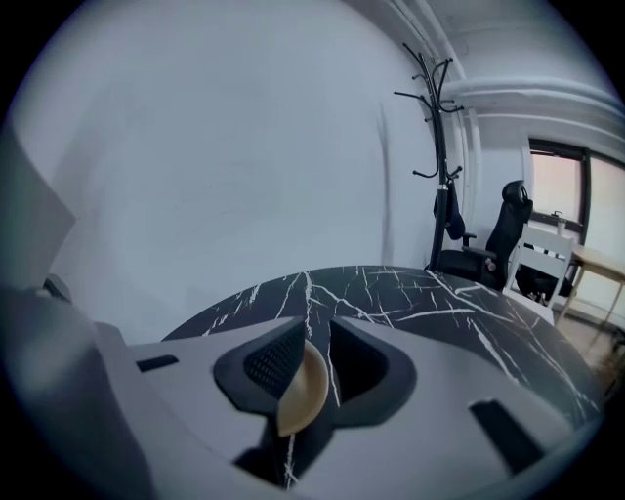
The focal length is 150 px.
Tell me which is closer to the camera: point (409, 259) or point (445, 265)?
point (445, 265)

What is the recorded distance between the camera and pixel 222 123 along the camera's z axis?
0.32 metres

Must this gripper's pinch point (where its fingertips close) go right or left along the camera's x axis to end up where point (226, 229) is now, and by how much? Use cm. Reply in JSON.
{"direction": "left", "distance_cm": 27.8}

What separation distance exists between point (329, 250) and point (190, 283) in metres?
0.55

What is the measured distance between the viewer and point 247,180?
0.42 metres

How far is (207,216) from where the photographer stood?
37.5 centimetres

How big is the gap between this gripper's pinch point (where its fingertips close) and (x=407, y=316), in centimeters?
23.1

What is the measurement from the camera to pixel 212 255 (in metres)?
0.40

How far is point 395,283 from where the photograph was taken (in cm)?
34.3

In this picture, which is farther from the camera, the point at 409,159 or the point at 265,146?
the point at 409,159

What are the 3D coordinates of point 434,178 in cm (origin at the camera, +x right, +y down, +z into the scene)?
(130.0, -77.3, 129.3)

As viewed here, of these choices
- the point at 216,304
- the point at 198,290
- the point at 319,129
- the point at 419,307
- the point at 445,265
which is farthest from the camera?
the point at 445,265

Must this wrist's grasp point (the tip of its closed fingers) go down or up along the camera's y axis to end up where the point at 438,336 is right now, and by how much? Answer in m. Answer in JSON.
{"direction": "down", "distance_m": 0.094}

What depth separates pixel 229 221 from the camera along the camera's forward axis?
1.364 feet

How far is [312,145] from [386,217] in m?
0.62

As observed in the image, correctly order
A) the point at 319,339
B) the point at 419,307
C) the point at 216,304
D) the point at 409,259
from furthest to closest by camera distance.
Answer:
the point at 409,259 > the point at 216,304 > the point at 419,307 > the point at 319,339

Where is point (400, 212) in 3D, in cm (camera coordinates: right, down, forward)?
(60.6, -25.5, 96.9)

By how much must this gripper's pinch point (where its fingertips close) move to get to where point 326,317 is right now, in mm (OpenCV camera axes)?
(24, 79, 153)

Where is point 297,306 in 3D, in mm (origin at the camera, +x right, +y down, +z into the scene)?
(-42, 124, 296)

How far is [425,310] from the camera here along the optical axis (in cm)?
24.2

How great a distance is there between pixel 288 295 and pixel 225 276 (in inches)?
10.30

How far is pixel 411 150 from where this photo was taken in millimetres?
931

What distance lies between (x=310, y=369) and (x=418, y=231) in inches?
58.58

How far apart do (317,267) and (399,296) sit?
402 mm

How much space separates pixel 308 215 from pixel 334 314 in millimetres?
404

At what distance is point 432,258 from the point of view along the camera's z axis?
0.64 m

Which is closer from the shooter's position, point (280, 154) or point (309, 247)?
point (280, 154)
